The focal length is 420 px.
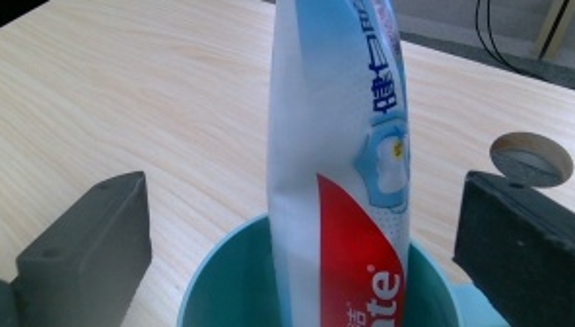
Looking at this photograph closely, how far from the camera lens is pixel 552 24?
1323 millimetres

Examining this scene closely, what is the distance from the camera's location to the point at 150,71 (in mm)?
399

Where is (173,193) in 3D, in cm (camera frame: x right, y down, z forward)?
(-8.1, 2.1, 29.7)

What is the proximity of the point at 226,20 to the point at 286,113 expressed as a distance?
35.8cm

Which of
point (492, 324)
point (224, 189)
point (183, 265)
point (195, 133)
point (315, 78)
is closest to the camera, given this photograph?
point (315, 78)

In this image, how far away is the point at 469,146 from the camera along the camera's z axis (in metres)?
0.303

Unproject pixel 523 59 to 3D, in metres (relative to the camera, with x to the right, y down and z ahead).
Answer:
(0.766, -0.338, 1.413)

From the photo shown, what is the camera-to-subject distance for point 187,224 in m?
0.278

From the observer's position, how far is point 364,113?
0.115 meters

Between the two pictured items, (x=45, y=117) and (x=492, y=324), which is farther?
(x=45, y=117)

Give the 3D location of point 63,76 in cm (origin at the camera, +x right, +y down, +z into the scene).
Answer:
(-22.2, -8.6, 40.6)

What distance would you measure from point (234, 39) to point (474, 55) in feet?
4.084

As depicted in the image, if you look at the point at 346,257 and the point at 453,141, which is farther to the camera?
the point at 453,141

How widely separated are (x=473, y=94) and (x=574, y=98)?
7.1cm

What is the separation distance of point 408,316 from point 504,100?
0.774ft

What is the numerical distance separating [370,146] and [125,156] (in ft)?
0.839

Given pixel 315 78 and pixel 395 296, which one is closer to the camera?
pixel 315 78

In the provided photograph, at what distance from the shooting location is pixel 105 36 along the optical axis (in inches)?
17.72

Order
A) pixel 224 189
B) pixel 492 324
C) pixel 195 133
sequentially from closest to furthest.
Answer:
pixel 492 324 < pixel 224 189 < pixel 195 133

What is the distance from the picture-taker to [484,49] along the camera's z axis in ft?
4.777

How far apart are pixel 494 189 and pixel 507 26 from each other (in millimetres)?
1530

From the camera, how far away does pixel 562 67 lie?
137.6cm

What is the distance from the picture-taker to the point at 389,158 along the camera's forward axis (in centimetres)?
12.0
